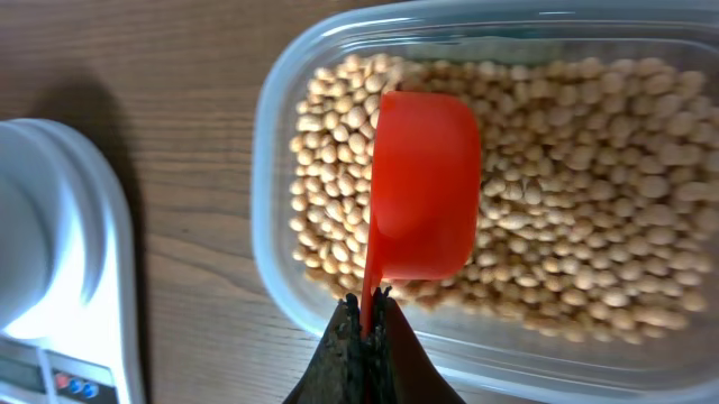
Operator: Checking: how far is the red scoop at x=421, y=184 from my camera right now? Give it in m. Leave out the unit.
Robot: 0.097
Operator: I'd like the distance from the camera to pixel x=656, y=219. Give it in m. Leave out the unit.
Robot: 0.114
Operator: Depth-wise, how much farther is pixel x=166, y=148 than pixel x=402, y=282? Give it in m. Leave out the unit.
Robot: 0.095
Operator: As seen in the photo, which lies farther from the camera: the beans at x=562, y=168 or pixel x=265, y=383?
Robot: pixel x=265, y=383
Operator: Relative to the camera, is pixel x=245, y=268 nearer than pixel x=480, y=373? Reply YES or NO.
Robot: NO
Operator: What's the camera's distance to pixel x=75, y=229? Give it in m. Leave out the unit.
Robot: 0.214
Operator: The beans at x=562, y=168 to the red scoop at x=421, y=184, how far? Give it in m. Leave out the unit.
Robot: 0.059
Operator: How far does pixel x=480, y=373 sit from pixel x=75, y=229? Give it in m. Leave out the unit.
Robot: 0.231
